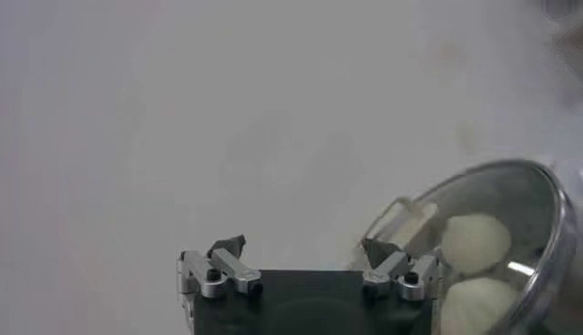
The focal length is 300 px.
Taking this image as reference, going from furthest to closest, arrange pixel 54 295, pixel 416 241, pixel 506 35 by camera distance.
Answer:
pixel 506 35
pixel 54 295
pixel 416 241

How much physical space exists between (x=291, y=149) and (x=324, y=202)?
0.14 metres

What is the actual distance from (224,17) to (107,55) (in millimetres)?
269

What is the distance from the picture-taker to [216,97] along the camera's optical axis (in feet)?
2.15

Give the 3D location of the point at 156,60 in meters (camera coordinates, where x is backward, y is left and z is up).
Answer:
(-0.656, 0.301, 0.238)

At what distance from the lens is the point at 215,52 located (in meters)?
0.67

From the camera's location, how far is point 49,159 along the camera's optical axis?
0.62 m

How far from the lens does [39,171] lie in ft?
2.01

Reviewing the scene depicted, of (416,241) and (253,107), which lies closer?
(416,241)

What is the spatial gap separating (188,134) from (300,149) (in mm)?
243

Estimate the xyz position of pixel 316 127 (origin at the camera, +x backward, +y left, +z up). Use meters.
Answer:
(-0.659, -0.052, 0.090)

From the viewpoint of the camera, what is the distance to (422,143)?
0.67 m

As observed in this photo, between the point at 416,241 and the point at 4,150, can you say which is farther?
the point at 4,150

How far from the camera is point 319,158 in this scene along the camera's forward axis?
652 mm

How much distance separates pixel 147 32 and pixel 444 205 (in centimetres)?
68.8

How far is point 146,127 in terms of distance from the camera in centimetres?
63.9

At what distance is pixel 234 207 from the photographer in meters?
0.63

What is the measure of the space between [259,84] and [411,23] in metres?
0.39

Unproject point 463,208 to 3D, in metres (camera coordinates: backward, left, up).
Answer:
(-0.402, -0.230, -0.054)

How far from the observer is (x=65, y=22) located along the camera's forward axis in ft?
2.12

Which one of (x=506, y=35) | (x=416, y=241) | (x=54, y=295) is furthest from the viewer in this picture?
(x=506, y=35)

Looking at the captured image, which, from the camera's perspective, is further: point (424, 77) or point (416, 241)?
point (424, 77)

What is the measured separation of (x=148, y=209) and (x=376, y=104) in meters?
0.54
